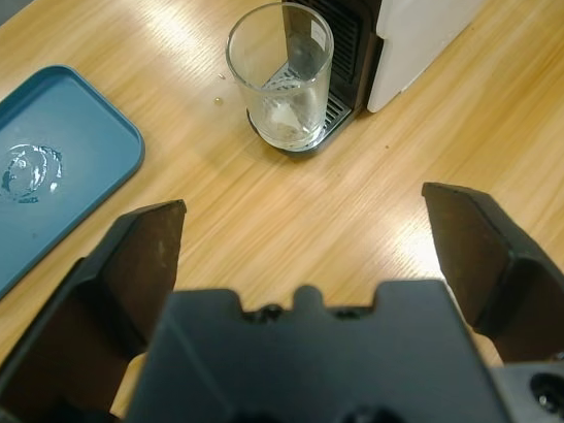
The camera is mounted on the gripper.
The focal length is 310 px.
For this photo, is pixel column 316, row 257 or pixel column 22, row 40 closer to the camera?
pixel column 316, row 257

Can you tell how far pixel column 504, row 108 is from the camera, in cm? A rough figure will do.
30

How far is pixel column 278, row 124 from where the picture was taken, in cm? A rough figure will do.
24

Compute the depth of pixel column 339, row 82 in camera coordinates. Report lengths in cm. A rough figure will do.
27

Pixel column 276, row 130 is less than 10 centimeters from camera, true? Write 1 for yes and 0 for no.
0

